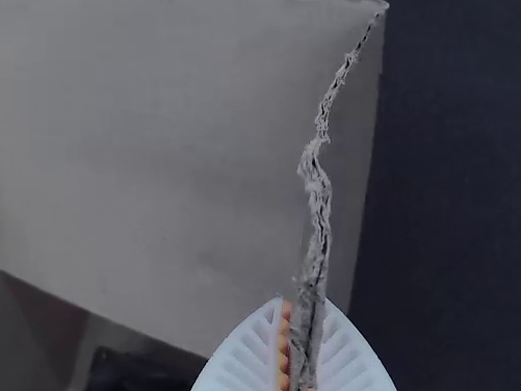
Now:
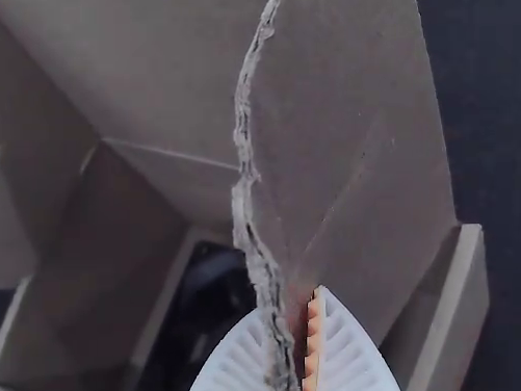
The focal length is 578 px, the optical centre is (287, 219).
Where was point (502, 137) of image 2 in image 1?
[401, 250]
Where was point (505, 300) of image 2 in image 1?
out of view
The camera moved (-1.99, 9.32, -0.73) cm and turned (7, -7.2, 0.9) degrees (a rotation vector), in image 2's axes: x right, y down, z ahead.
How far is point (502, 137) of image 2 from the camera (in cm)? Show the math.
In image 1: (401, 250)
Lens distortion: too large to triangulate
Depth ≈ 28.4 cm
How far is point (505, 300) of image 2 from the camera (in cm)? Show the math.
In image 1: out of view, so can't triangulate
Depth ≈ 24.6 cm
